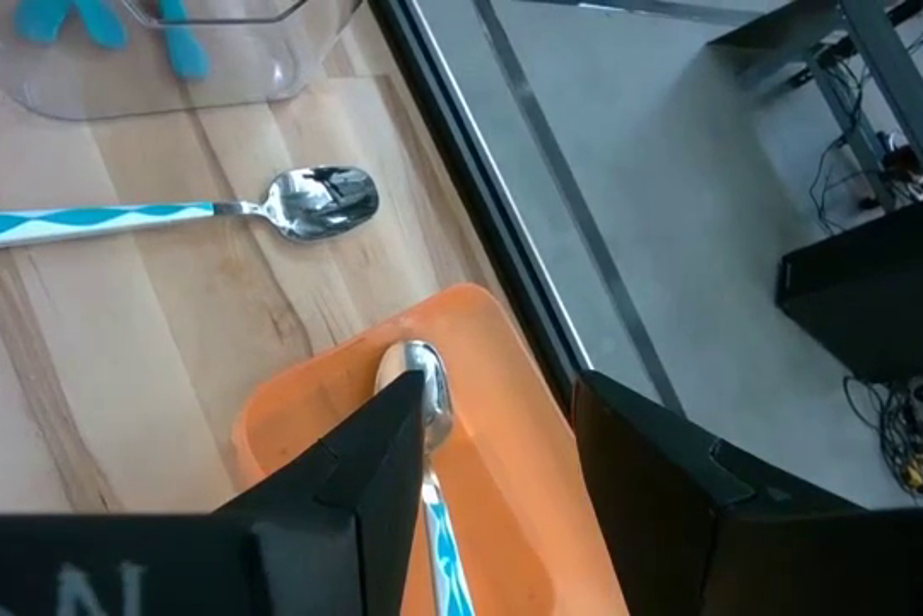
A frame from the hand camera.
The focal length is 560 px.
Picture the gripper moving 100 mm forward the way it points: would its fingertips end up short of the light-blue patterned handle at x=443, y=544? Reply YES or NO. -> NO.
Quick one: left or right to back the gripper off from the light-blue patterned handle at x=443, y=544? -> Right.
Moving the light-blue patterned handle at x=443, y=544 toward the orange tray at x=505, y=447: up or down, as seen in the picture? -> Up.
